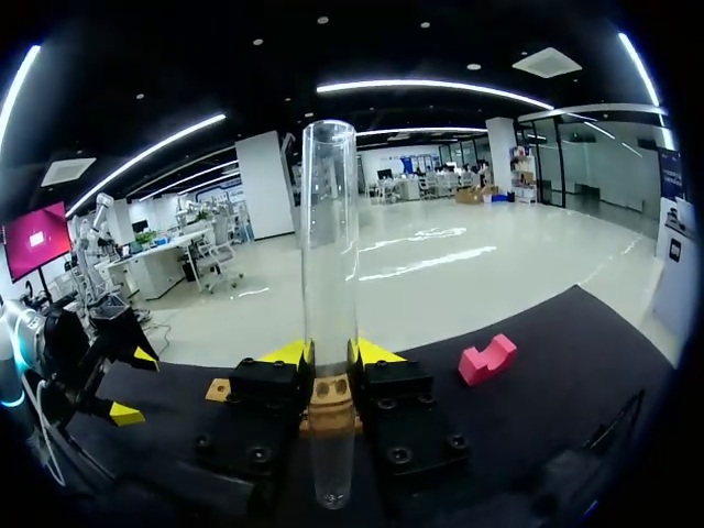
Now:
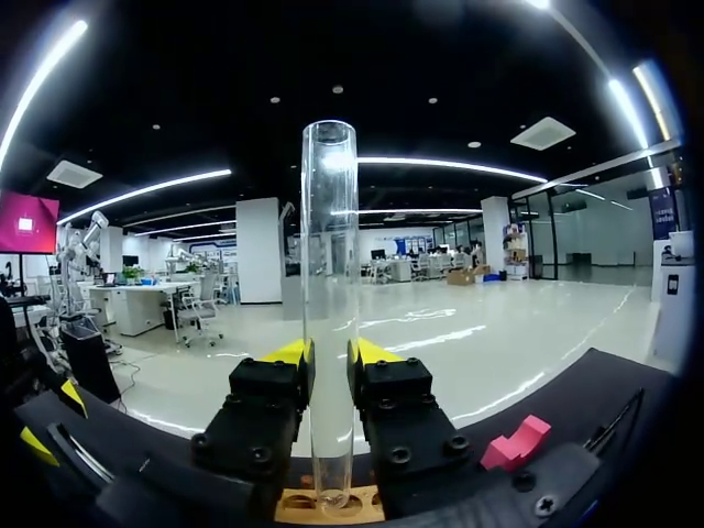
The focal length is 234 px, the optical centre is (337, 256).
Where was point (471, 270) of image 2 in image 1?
[479, 189]
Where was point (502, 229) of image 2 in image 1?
[508, 150]
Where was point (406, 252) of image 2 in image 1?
[413, 171]
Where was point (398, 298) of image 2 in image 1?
[408, 217]
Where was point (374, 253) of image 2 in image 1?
[381, 173]
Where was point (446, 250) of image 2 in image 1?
[453, 168]
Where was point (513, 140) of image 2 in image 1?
[515, 65]
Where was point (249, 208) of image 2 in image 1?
[248, 146]
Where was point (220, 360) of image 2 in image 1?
[243, 300]
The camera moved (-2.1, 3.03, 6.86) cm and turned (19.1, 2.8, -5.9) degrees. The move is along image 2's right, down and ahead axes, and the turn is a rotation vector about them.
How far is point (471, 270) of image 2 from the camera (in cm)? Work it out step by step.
Same point in image 1: (479, 189)
Lens distortion: too large to triangulate
Depth by eye ≈ 531.0 cm
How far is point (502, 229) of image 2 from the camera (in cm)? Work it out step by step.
Same point in image 1: (508, 150)
Lens distortion: too large to triangulate
Depth by eye ≈ 495.7 cm
